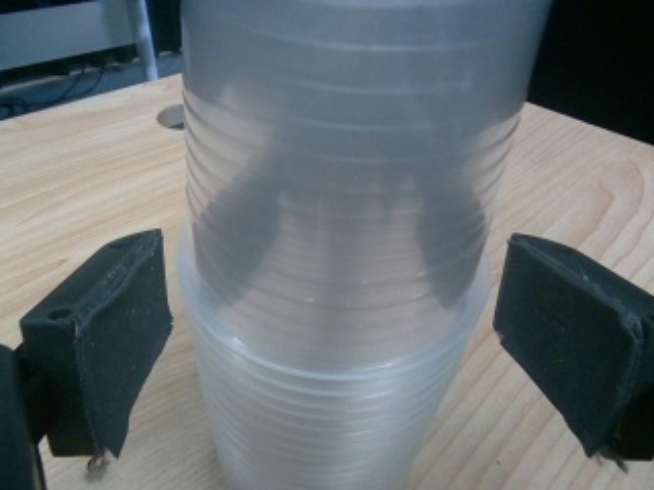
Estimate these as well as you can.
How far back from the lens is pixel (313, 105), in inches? 2.6 in
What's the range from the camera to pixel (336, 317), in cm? 8.9 cm
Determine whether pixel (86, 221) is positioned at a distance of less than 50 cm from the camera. yes
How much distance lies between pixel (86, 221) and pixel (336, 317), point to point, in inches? 8.3 in
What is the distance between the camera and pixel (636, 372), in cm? 7.1 cm
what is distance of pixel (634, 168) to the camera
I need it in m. 0.334 m
